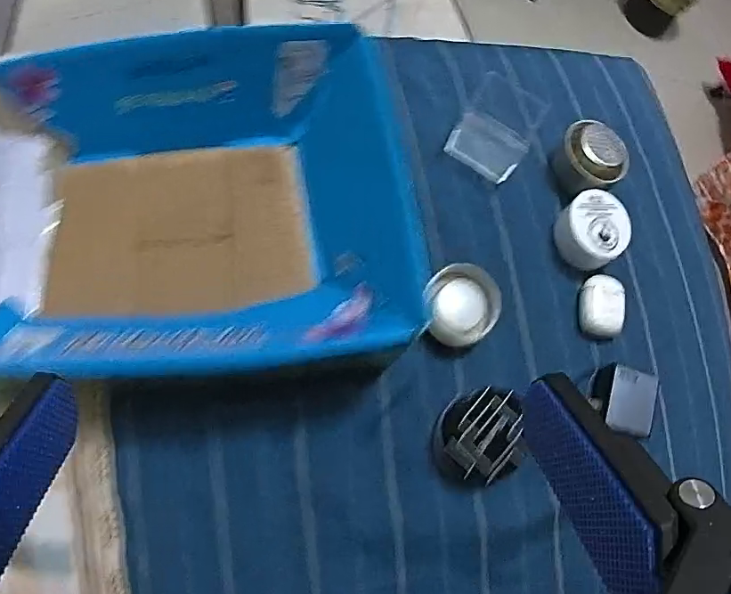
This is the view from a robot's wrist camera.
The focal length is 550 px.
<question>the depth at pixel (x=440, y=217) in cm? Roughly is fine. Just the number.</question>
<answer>53</answer>
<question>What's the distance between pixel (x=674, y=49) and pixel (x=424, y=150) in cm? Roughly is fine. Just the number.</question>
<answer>184</answer>
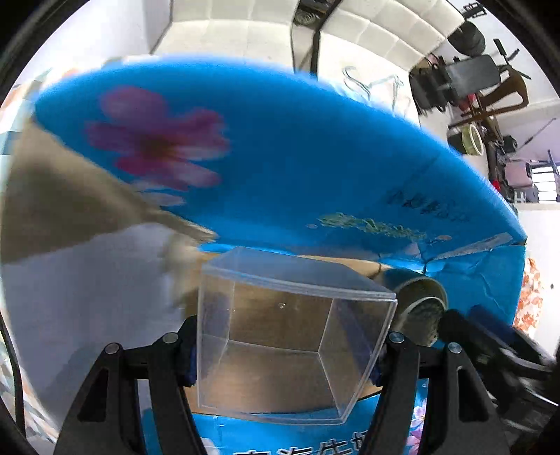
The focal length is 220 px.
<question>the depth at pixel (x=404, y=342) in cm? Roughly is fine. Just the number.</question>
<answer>7</answer>
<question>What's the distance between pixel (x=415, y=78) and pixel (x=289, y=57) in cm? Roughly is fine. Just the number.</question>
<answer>120</answer>
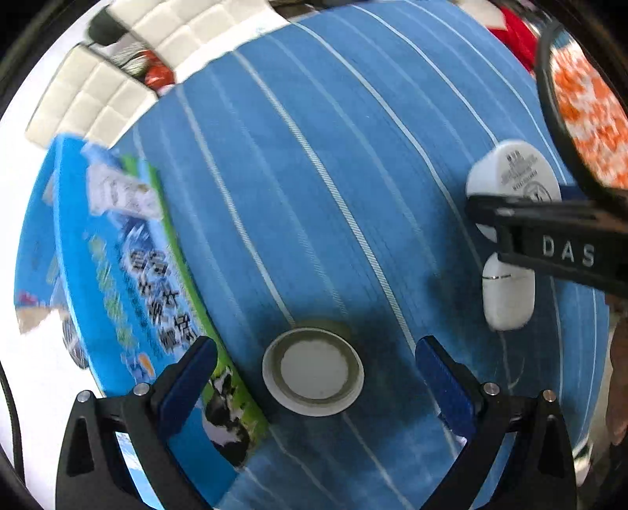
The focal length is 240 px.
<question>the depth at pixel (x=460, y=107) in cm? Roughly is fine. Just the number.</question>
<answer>14</answer>
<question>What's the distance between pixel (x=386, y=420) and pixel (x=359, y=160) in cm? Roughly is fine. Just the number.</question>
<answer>20</answer>
